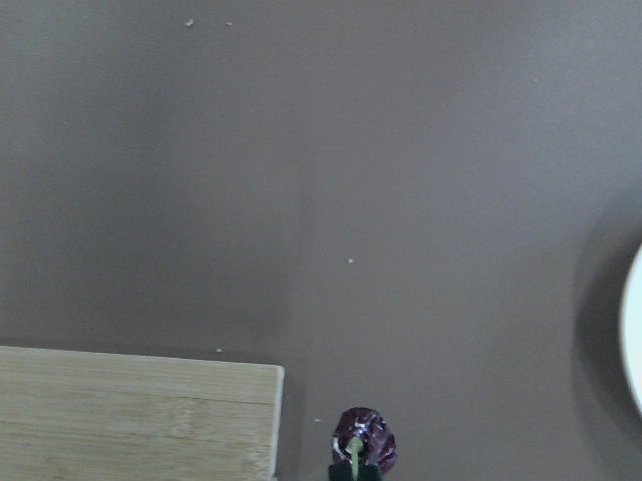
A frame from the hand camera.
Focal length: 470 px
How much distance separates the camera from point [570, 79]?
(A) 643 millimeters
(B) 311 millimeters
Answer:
B
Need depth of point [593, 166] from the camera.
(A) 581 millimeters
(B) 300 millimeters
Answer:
B
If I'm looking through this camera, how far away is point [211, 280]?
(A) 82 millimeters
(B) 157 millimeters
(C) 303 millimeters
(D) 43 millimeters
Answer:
C
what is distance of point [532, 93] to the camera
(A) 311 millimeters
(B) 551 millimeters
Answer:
A
